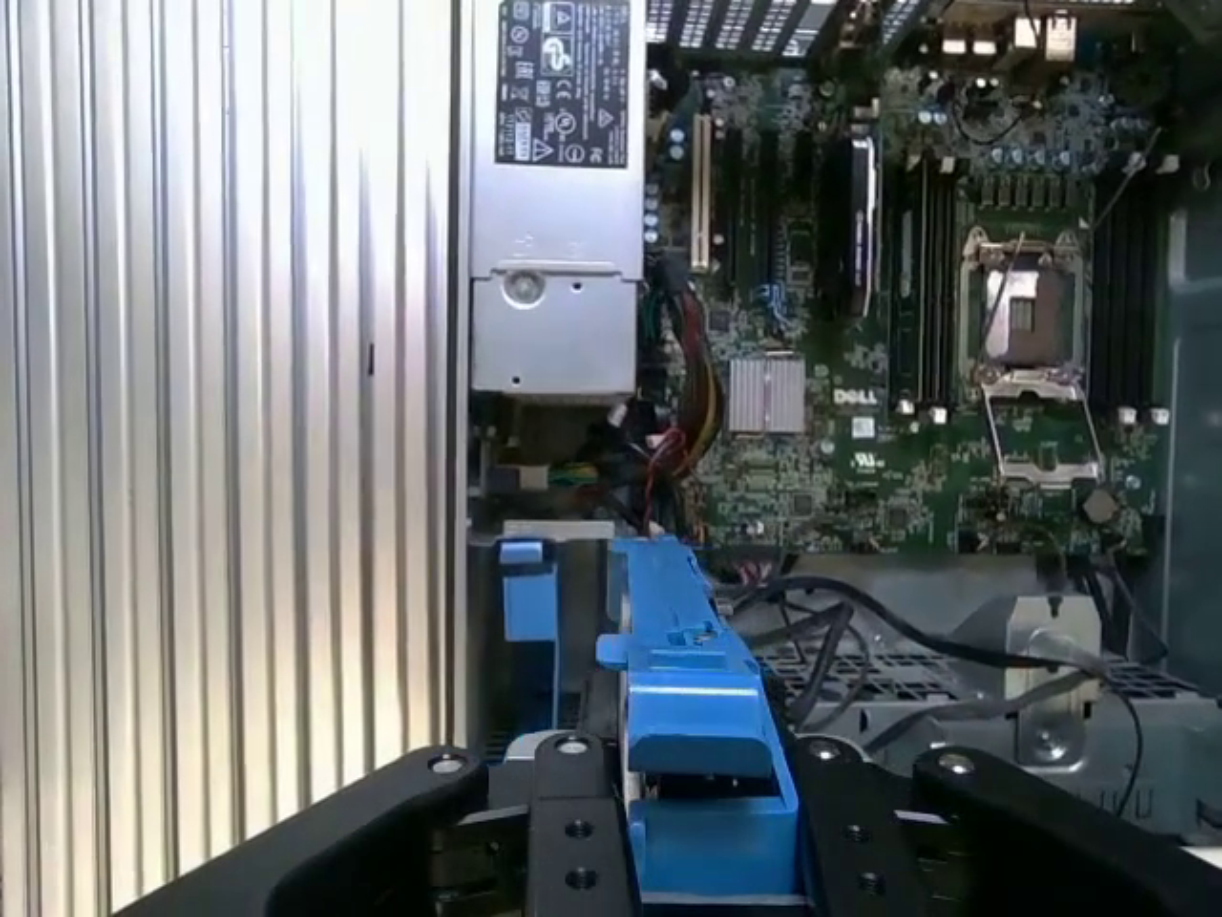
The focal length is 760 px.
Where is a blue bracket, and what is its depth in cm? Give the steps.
Location: (697, 715)
Opposite edges: (625, 731), (767, 706)
Apparent span = √((767 − 625)² + (731 − 706)²) = 144 px
True span ≈ 2.0 cm
Depth = focal length × true span ÷ apparent span = 760 × 2.0 ÷ 144 = 10.6 cm
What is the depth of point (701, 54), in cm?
43.2
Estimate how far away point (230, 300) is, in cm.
44.6
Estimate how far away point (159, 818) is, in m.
0.438
